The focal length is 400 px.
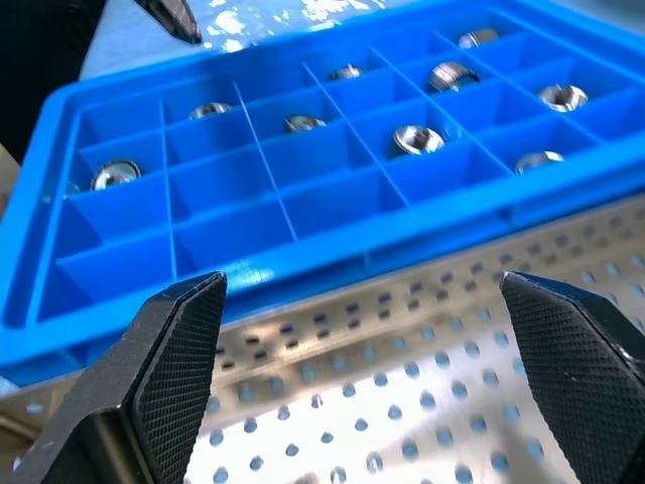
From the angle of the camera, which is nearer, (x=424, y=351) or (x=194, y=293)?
(x=194, y=293)

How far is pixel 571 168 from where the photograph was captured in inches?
6.62

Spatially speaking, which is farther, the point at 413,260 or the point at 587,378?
the point at 413,260

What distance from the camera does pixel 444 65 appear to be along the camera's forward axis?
0.278m

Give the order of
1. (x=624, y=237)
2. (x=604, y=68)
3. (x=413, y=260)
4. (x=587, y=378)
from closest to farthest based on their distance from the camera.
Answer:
1. (x=587, y=378)
2. (x=413, y=260)
3. (x=624, y=237)
4. (x=604, y=68)

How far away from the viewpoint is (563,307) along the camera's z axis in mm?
76

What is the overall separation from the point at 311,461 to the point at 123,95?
267 millimetres

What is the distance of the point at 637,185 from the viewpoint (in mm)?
184

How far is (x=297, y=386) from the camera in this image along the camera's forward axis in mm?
173

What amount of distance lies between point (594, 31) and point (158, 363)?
1.042 feet

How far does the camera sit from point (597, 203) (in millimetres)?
181

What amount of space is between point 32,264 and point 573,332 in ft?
0.661

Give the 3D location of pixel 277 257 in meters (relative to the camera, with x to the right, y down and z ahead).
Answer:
(-0.014, 0.006, 0.149)

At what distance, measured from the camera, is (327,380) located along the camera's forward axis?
174mm

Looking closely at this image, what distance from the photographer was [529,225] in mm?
175

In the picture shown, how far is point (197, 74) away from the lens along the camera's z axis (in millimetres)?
288

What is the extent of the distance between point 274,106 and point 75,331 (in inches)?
7.40

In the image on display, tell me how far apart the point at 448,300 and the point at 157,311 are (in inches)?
5.93

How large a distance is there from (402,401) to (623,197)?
0.461ft

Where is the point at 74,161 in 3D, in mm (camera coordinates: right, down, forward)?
(-148, -49, 241)

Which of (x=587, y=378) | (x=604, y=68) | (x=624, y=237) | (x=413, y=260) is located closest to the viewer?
(x=587, y=378)

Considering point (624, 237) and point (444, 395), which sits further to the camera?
point (624, 237)

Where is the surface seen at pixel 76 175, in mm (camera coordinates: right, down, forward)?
(-144, -40, 237)
